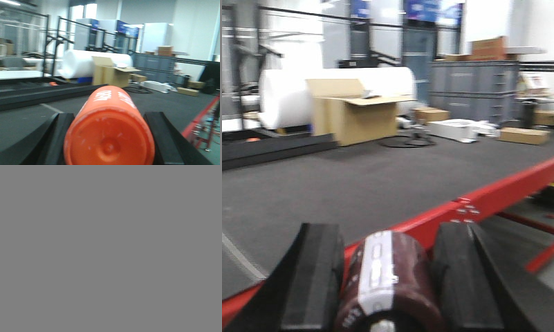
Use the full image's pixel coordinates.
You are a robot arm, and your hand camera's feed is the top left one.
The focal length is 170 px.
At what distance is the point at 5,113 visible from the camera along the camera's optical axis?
913 mm

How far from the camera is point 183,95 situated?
1818mm

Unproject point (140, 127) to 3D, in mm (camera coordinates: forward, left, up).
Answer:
(89, -18, -27)

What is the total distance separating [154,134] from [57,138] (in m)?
0.052

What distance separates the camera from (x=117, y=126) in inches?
3.56

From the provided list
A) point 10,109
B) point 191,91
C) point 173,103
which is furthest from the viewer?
point 191,91

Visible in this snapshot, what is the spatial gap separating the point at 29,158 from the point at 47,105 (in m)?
1.049

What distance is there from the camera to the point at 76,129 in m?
0.089

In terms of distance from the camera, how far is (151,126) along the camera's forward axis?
3.85 inches

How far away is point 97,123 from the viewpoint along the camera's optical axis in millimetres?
90

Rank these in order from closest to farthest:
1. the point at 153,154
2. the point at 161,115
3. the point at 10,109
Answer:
the point at 153,154, the point at 161,115, the point at 10,109

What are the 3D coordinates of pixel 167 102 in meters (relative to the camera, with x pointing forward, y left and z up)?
(1.445, -0.517, -0.227)

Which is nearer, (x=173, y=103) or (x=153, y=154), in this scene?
(x=153, y=154)

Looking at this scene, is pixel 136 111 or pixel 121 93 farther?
pixel 121 93

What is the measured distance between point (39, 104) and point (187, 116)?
0.942 m

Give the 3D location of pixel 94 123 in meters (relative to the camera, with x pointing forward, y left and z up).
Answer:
(0.090, 0.006, -0.026)

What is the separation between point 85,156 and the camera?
0.089 meters

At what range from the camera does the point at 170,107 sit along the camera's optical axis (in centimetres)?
129.0

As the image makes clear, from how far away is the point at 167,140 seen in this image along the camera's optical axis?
8.7cm

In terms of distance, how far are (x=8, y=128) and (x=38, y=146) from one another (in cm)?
86.9

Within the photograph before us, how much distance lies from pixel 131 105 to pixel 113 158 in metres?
0.039

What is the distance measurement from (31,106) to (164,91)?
1.359 m

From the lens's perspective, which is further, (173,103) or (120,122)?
(173,103)
